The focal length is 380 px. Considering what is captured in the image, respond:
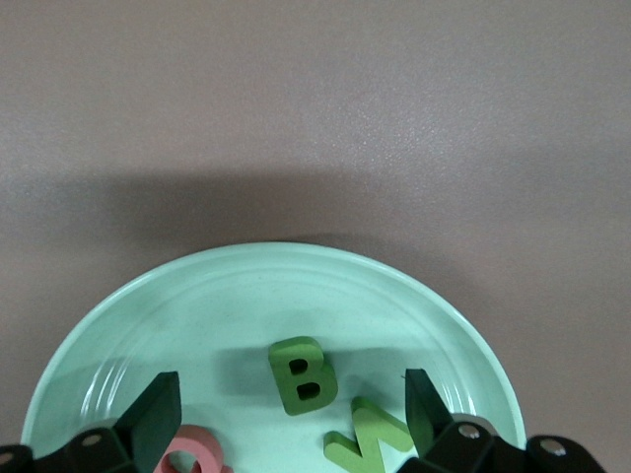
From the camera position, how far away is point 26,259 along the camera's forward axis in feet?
0.519

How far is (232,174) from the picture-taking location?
0.155m

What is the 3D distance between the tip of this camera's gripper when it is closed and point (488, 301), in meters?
0.091

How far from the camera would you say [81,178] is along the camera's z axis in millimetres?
154

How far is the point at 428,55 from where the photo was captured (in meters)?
0.149

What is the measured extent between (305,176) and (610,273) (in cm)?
13.9

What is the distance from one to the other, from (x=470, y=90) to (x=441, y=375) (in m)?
0.119

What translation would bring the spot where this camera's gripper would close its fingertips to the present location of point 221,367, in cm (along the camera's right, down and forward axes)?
(-3.1, -0.4, 0.0)

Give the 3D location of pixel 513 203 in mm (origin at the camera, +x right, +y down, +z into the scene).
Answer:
(82, -15, 159)

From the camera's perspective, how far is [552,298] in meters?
0.166

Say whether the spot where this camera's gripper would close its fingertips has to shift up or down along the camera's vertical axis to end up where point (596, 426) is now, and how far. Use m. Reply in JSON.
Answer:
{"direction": "down", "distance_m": 0.028}

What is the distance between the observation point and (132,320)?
0.150 m

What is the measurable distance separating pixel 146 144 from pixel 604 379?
226 mm

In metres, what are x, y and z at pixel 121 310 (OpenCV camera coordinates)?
(-0.074, 0.027, 0.142)

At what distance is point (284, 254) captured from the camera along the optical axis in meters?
0.140

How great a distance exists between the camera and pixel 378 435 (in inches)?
6.48

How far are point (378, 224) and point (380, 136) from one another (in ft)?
0.117

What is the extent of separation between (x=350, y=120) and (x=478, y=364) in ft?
0.357

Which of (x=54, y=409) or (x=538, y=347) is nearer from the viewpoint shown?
(x=54, y=409)

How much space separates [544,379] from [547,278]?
0.158ft

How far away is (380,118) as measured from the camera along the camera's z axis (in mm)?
152

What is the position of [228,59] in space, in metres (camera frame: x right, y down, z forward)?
(-0.035, -0.069, 0.147)

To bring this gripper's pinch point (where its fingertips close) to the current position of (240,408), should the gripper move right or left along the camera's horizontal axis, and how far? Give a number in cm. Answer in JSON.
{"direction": "left", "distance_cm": 2.3}
